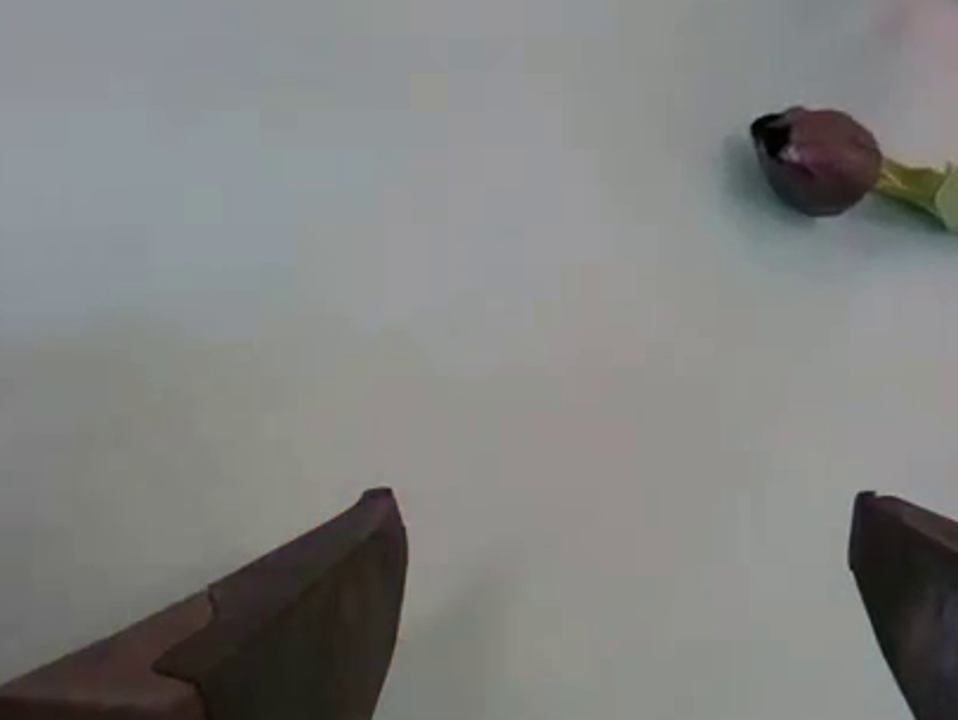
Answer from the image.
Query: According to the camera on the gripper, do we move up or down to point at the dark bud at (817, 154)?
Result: Up
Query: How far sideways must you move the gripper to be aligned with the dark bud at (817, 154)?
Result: Right: 71mm
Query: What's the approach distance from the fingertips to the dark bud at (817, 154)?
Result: 166mm
